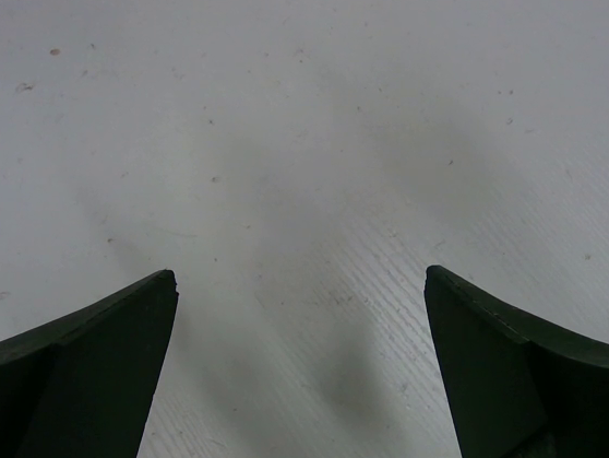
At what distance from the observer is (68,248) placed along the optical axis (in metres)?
0.228

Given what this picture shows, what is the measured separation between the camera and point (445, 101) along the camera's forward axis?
0.244 metres

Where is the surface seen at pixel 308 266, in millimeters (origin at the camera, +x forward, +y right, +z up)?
(223, 2, -19)

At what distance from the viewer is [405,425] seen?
0.669 feet

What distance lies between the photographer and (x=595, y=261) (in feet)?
0.723

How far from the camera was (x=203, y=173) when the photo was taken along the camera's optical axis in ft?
0.776

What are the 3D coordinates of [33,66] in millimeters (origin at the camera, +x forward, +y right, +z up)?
(254, -160, 96)

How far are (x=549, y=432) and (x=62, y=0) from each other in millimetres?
323

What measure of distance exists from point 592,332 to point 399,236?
4.21 inches

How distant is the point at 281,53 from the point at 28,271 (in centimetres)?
18.2

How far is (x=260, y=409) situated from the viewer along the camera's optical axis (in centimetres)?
20.7

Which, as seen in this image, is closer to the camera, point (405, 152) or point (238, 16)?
point (405, 152)

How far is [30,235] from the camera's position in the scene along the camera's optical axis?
230 millimetres

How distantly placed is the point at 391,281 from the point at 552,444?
152 mm

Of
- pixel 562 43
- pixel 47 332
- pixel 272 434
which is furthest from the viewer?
pixel 562 43

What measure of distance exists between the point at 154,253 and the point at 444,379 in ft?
0.520

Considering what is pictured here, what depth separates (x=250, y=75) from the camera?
0.820 feet

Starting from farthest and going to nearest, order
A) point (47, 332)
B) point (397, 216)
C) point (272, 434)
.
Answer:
point (397, 216) → point (272, 434) → point (47, 332)

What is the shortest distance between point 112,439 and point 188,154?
0.164 metres

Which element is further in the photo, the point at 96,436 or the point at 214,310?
the point at 214,310

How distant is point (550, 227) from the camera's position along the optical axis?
22.5 cm

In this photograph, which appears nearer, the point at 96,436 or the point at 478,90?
the point at 96,436

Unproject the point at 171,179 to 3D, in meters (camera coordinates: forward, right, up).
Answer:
(0.236, -0.072, 0.027)
